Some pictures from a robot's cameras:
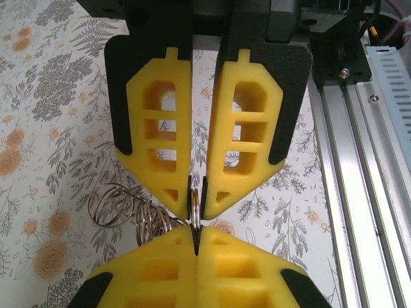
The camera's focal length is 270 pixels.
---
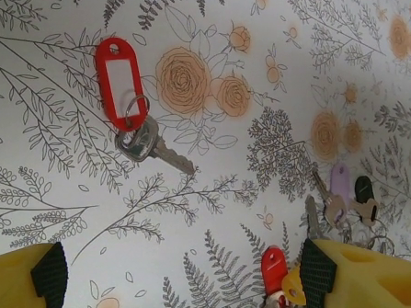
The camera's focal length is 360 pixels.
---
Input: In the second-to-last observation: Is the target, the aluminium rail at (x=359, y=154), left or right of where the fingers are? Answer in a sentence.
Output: Compared with the jaws, the aluminium rail at (x=359, y=154) is off to the right.
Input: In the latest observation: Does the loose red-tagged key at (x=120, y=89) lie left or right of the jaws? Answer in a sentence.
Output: Horizontally, the loose red-tagged key at (x=120, y=89) is offset from the gripper to the left.
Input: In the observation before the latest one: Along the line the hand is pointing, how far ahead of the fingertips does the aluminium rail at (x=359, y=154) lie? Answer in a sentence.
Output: Depth-wise, along the approach, the aluminium rail at (x=359, y=154) lies in front of the fingers by 211 mm.
